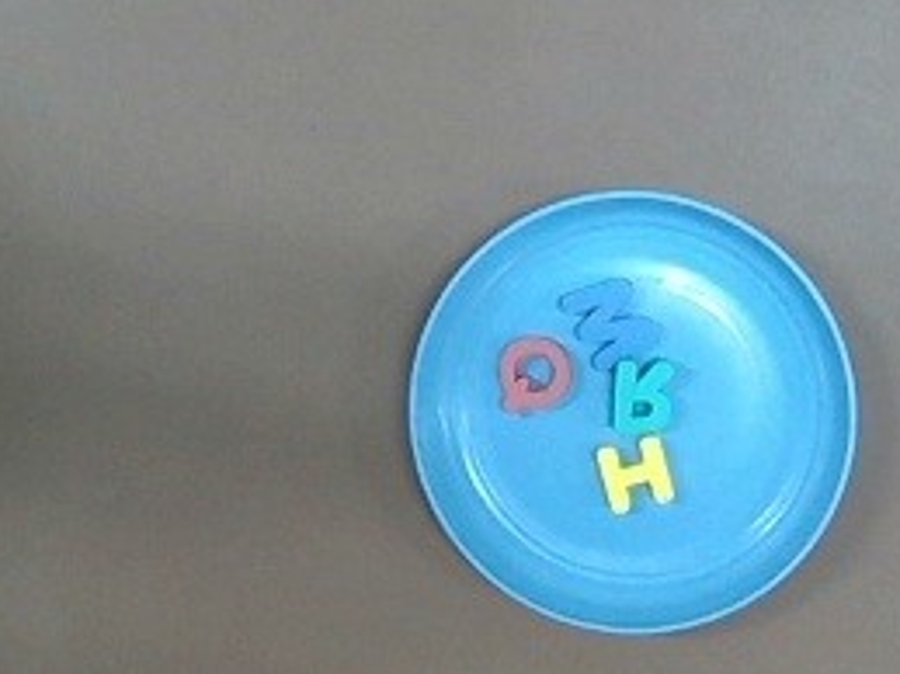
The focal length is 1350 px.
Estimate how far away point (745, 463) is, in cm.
60.9
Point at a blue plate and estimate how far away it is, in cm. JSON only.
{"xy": [752, 526], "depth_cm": 60.8}
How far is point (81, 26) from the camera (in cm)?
61.6
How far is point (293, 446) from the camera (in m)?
0.630
